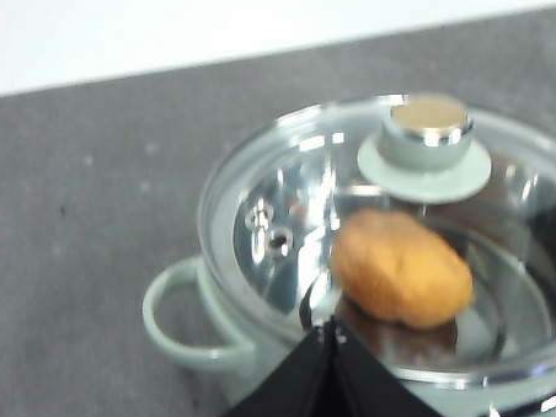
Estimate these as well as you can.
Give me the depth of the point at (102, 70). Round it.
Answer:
roughly 77 cm
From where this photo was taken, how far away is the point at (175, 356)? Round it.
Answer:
roughly 26 cm
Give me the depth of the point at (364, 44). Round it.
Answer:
roughly 82 cm
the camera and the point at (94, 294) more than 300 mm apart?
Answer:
yes
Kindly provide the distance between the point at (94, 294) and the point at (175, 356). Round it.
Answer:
roughly 23 cm
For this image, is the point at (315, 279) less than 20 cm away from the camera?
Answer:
no
